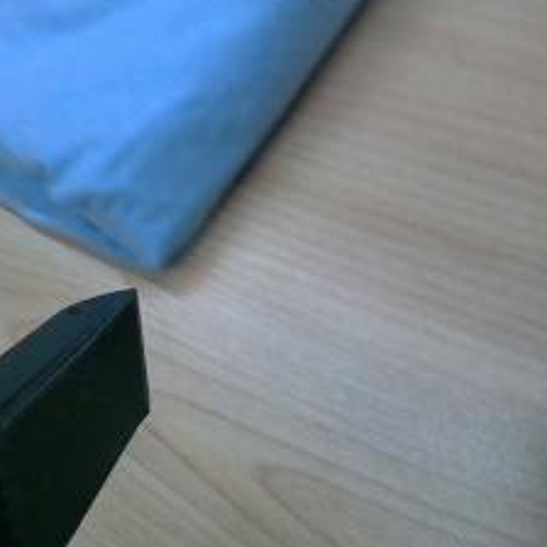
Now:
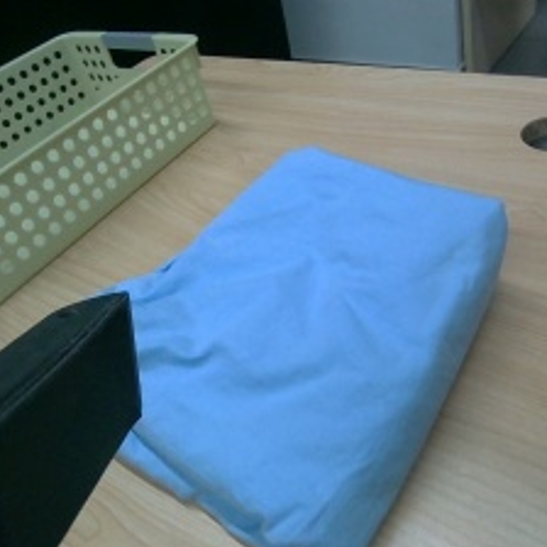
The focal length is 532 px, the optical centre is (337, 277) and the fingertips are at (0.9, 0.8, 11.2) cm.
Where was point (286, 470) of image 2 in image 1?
[82, 109]
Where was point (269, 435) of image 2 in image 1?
[58, 76]
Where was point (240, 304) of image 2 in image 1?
out of view
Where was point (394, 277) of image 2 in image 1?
out of view
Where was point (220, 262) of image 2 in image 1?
out of view
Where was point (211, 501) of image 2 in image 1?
[2, 185]
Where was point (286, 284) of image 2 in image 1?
out of view
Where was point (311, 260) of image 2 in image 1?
out of view
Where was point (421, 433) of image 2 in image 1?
[284, 80]
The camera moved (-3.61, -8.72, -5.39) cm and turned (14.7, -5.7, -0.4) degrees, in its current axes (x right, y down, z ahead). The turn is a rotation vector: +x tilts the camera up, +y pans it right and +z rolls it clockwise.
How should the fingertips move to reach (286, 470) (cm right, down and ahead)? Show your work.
In image 1: (82, 109)
Lens distortion: small
Corrected for the turn = (82, 109) rotated by (-14.7, 5.7, 0.4) degrees = (155, 253)
Shift in y = 253 - 470 = -217 px
Pixels from centre = 253 - 277 = -24 px
Depth = (focal length * move down - pixels from centre * move ahead) / shift = (532 * (-8.72) - (-24) * (-5.39)) / (-217) = (-4639.04 - 129.36) / (-217) = -4768.4 / (-217) = 22.0 cm
Right of the camera = (x - centre x) * depth / focal length = (286 - 337) * 22.0 / 532 = -2.1 cm
Down from the camera = (y - centre y) * depth / focal length = (470 - 277) * 22.0 / 532 = 8.0 cm
From the fingertips = (right, down, depth) - fingertips = (-2.1, 8.0, 22.0) - (0.9, 0.8, 11.2) = (-3.0, 7.2, 10.8) cm
If I closed now, would that point be between the fingertips? no
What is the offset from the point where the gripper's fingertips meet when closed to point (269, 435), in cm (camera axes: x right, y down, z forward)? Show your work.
In image 1: (58, 76)
Lens distortion: small
Corrected for the turn = (58, 76) rotated by (-14.7, 5.7, 0.4) degrees = (137, 225)
Shift in y = 225 - 435 = -210 px
Pixels from centre = 225 - 277 = -52 px
Depth = (focal length * move down - pixels from centre * move ahead) / shift = (532 * (-8.72) - (-52) * (-5.39)) / (-210) = (-4639.04 - 280.28) / (-210) = -4919.32 / (-210) = 23.4 cm
Right of the camera = (x - centre x) * depth / focal length = (269 - 337) * 23.4 / 532 = -3.0 cm
Down from the camera = (y - centre y) * depth / focal length = (435 - 277) * 23.4 / 532 = 6.9 cm
From the fingertips = (right, down, depth) - fingertips = (-3.0, 6.9, 23.4) - (0.9, 0.8, 11.2) = (-3.9, 6.1, 12.2) cm
If I closed now, would that point be between the fingertips? no
